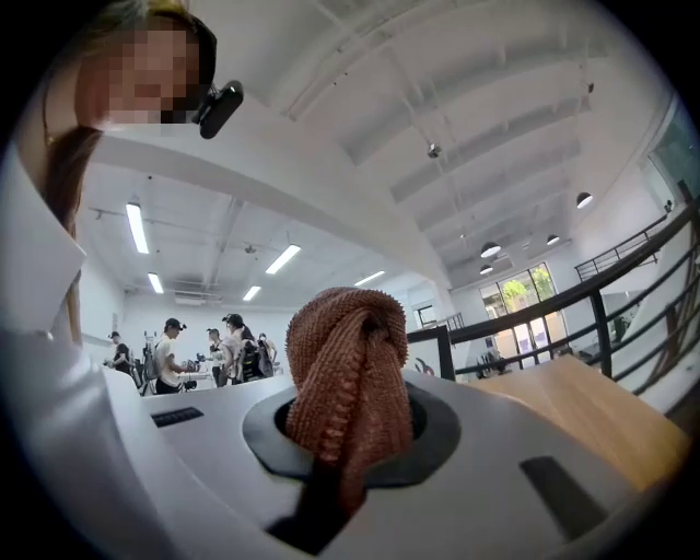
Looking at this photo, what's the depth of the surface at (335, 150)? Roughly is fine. Looks like 203 cm.
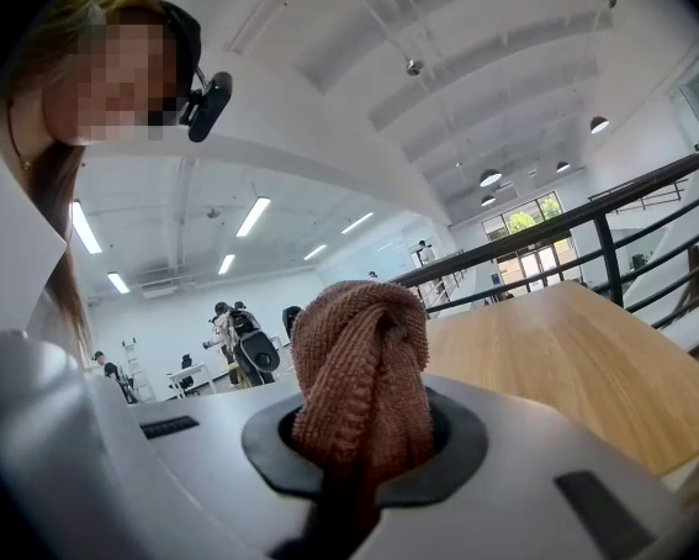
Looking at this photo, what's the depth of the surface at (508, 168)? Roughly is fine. Looks like 459 cm.
